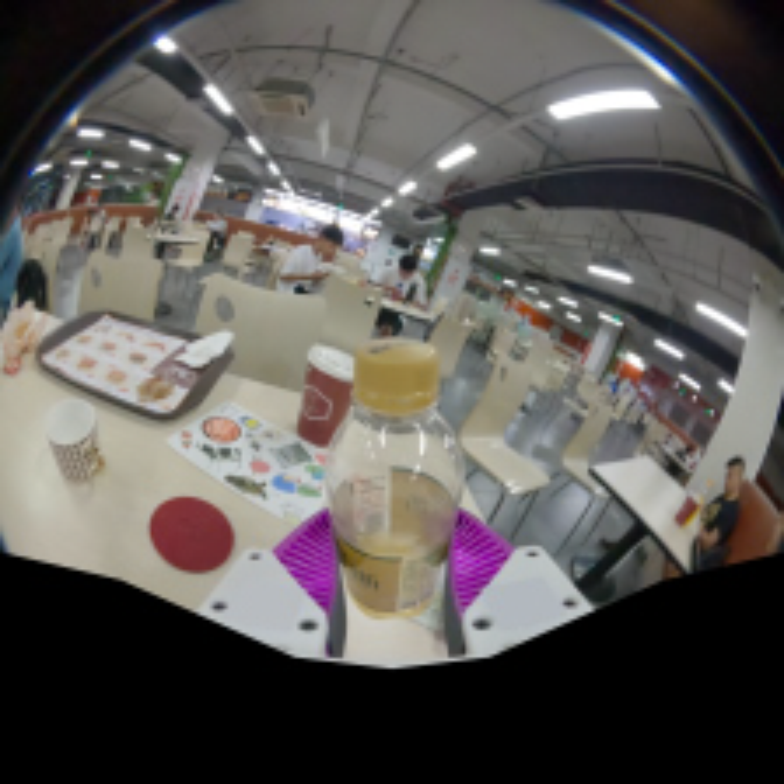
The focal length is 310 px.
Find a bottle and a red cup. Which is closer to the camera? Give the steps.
Bottle: at (397, 474), depth ~ 9.2 cm
Red cup: at (327, 397), depth ~ 39.6 cm
Depths: 9.2 < 39.6
Answer: bottle
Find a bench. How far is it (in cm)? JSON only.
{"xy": [211, 491], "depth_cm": 27.6}
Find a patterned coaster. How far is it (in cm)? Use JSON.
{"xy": [194, 533], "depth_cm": 21.9}
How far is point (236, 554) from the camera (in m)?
0.225
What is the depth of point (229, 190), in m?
5.676
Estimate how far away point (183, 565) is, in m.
0.183
